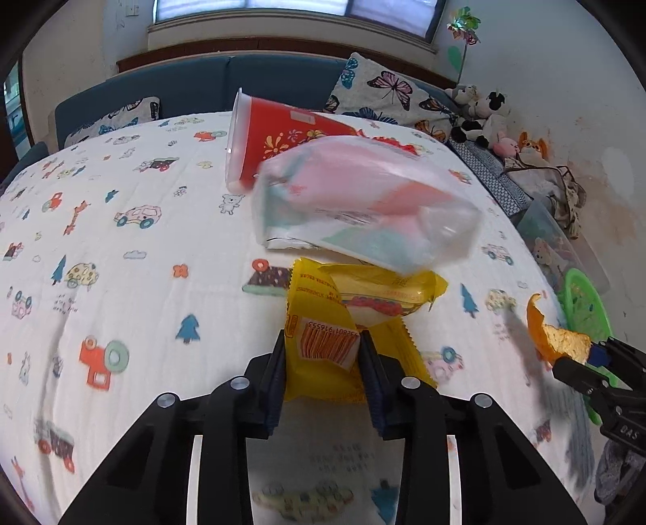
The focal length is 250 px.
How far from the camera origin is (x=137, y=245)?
0.512ft

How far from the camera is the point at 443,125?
0.918 m

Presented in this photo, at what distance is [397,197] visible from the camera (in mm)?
118

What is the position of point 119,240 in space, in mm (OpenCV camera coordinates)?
(-170, -29, 155)

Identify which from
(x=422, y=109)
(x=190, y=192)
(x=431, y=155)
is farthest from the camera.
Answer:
(x=422, y=109)

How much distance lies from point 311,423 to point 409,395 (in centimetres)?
7.0

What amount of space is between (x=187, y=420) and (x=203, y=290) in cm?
9.9

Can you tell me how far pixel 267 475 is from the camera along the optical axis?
0.095 metres

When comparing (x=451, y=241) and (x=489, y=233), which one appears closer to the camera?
(x=451, y=241)

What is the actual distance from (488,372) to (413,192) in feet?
0.479

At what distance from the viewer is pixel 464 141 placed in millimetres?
952

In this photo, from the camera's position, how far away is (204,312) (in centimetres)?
14.0

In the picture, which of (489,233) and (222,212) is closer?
(222,212)

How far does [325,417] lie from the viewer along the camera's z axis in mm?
119

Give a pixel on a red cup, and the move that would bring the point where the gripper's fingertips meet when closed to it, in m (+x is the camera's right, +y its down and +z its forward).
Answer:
(278, 140), offset (-0.034, -0.139, 0.040)

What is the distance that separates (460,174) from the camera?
0.331 meters

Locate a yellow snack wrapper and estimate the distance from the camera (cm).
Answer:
(323, 363), 10.7 cm

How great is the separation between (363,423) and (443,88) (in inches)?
67.95

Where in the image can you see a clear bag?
[362, 210]

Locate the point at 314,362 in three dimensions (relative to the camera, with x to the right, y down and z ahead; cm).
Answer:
(-0.3, 3.9, 10.7)
